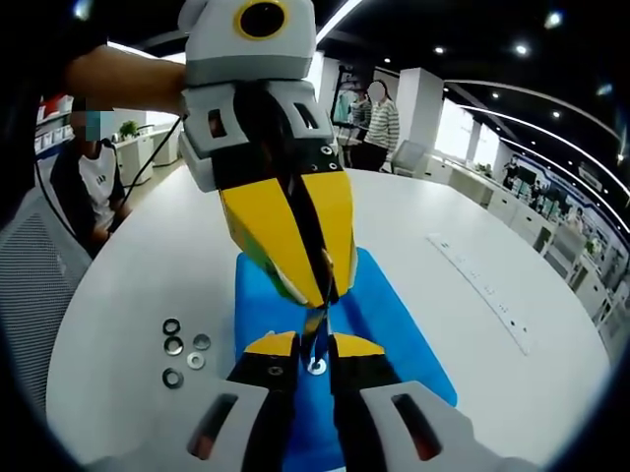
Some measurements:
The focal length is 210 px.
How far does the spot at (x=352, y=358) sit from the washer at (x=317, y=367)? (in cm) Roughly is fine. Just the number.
8
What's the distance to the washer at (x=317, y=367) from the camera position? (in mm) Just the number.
140
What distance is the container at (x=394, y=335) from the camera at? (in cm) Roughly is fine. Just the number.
14
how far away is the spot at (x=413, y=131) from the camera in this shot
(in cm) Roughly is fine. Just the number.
333
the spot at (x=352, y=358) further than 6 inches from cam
nope
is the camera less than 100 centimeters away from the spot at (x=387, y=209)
yep
